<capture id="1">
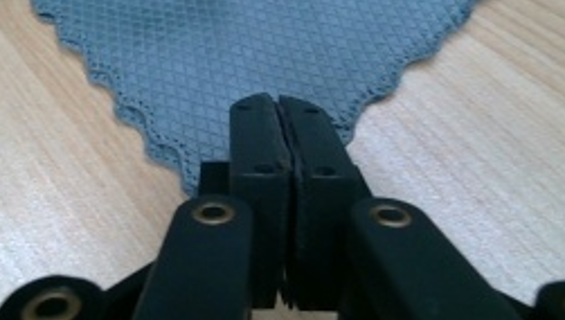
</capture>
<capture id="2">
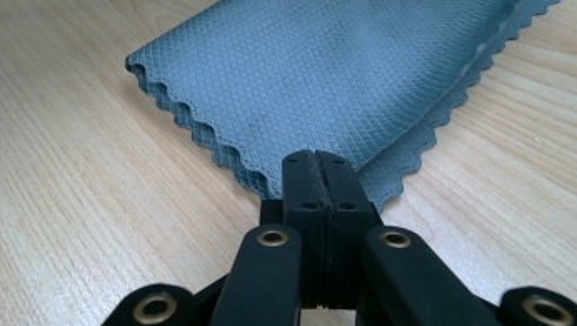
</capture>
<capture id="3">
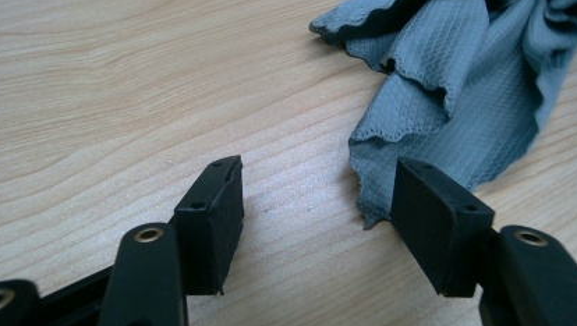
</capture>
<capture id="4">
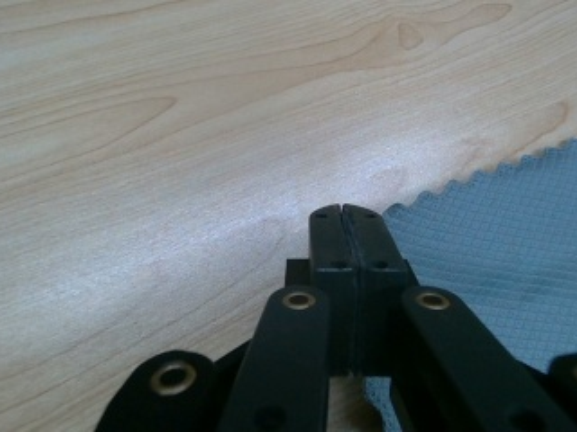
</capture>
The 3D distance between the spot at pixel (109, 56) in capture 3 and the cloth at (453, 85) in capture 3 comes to 15.6 centimetres.
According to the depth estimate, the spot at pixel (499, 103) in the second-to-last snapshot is 12.1 centimetres from the camera.
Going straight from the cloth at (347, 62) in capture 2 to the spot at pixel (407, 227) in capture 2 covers 6.2 centimetres.
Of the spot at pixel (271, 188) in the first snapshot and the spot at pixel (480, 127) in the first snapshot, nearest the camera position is the spot at pixel (271, 188) in the first snapshot.
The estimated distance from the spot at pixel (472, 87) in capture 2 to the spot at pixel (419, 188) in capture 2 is 5.9 centimetres.
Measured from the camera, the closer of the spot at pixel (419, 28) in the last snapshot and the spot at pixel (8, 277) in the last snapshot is the spot at pixel (8, 277) in the last snapshot.
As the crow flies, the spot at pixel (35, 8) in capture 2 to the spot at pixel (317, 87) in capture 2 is 17.8 centimetres.
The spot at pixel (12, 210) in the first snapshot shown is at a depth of 10.9 centimetres.
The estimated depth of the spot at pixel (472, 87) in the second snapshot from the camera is 15.4 centimetres.
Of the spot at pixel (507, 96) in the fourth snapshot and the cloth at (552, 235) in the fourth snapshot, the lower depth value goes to the cloth at (552, 235) in the fourth snapshot.
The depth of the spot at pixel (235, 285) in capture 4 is 12.8 centimetres.
